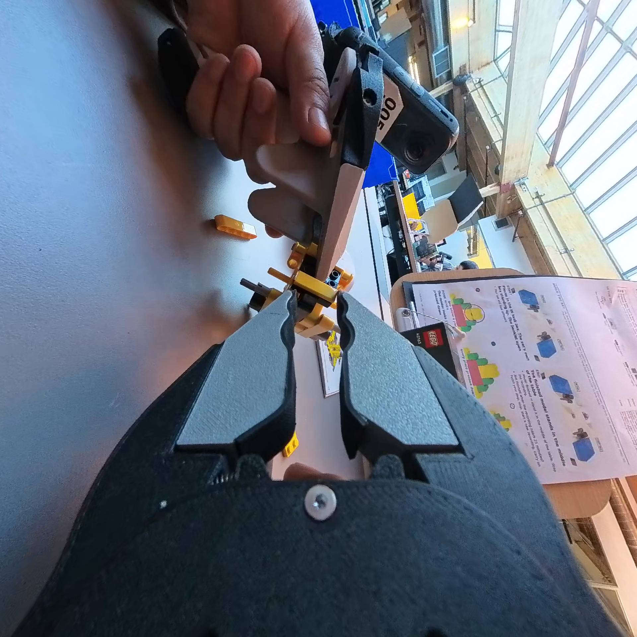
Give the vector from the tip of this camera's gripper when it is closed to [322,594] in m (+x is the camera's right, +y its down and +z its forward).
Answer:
(0.001, 0.055, -0.113)

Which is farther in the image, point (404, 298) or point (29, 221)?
point (404, 298)

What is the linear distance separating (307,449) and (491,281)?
1.272 feet

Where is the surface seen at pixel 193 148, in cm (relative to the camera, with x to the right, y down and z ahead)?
(-8.4, -11.4, 18.0)

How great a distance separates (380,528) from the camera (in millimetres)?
46

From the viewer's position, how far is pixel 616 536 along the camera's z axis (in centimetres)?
407.1

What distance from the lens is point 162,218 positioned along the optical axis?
145 millimetres

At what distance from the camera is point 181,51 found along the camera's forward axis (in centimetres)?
15.1

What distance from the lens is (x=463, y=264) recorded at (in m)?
2.08

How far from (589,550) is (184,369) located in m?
7.20

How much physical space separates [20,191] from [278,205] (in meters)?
0.12

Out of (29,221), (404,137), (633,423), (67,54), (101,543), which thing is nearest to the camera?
(101,543)

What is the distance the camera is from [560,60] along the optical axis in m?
4.66

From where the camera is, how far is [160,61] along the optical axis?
153 mm

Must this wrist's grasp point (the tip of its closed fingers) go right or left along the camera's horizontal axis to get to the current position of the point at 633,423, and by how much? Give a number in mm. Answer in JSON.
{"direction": "right", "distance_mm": 434}

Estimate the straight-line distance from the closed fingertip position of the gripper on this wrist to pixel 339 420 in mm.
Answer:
178

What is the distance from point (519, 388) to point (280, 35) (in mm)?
452

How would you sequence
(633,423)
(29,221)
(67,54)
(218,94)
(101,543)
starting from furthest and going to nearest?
(633,423) > (218,94) > (67,54) > (29,221) > (101,543)

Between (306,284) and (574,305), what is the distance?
492 millimetres

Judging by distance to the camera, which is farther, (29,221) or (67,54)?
(67,54)

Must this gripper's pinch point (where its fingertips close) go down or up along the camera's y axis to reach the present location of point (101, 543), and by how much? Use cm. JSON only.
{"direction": "down", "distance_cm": 5.4}

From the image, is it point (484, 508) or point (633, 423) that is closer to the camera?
point (484, 508)

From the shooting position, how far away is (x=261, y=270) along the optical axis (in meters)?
0.22

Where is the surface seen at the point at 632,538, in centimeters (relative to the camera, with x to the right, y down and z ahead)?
(470.4, 330.3, 400.4)

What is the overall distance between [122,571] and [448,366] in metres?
0.30

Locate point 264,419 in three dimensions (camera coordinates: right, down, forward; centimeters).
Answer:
(-1.4, 2.6, 6.8)

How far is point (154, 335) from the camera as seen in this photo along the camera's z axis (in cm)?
12.8
